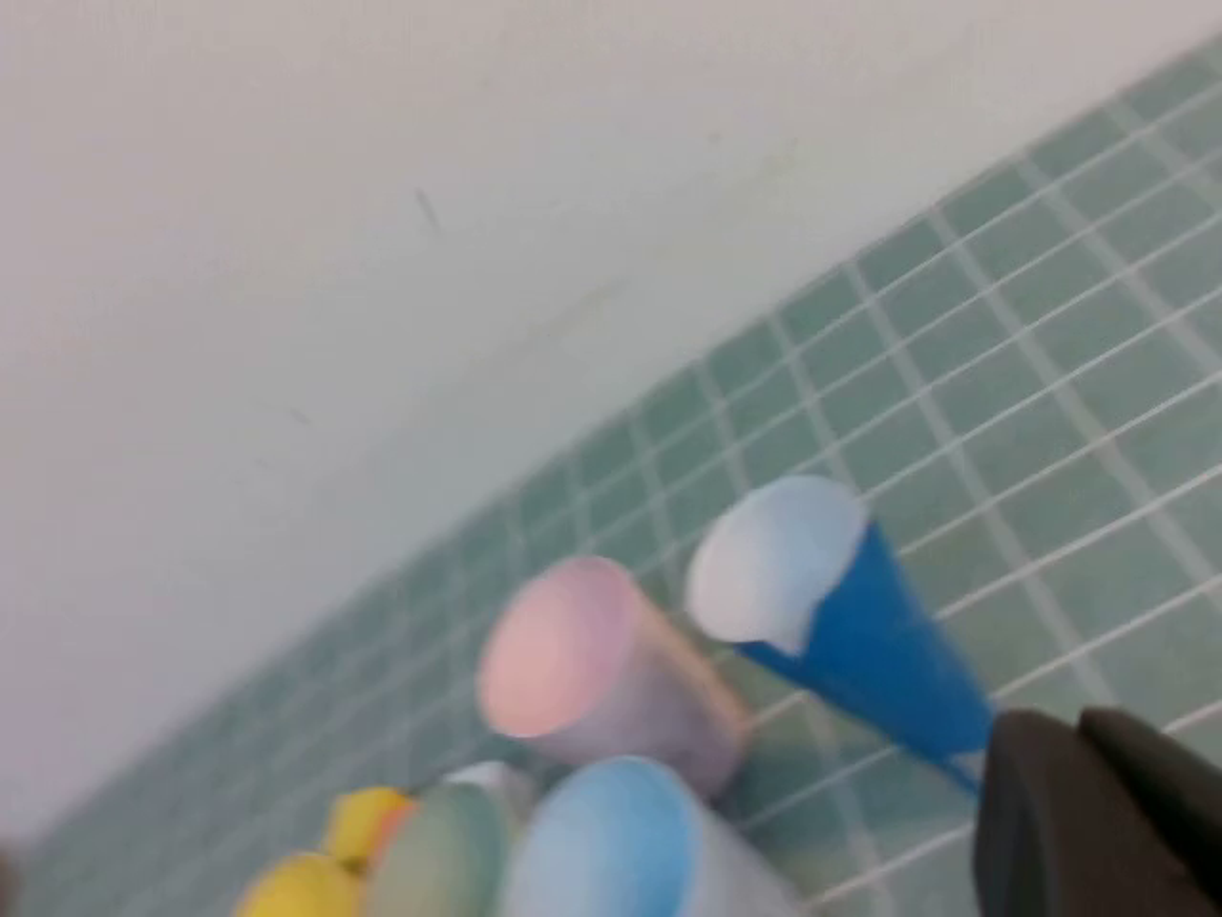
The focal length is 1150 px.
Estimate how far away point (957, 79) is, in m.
0.547
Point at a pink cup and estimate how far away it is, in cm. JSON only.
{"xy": [608, 698], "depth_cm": 39.5}
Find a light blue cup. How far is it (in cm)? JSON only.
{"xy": [621, 845], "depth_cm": 38.7}
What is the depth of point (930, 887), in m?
0.362
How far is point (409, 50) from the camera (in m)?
0.513
